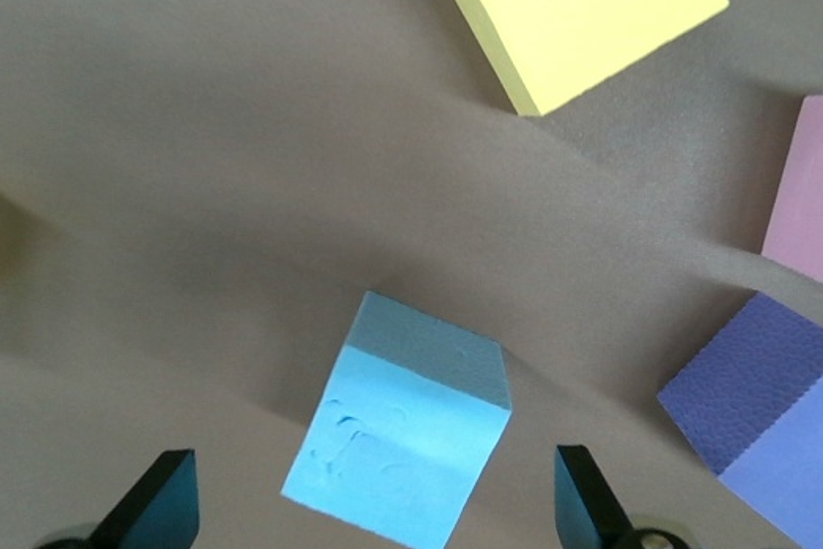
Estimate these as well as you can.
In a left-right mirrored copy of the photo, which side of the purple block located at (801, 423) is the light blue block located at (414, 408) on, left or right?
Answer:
right
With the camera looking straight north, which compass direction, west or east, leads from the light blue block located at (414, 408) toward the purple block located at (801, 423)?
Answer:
east
